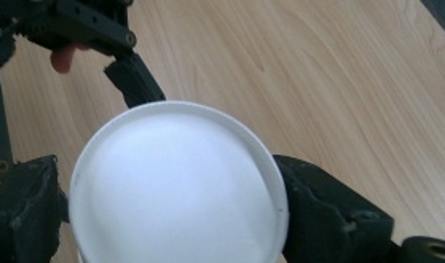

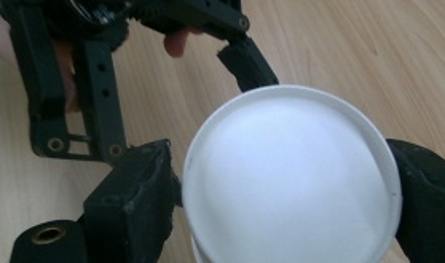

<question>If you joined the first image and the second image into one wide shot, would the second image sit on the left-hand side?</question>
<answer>yes</answer>
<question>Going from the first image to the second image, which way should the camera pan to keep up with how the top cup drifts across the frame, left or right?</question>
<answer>right</answer>
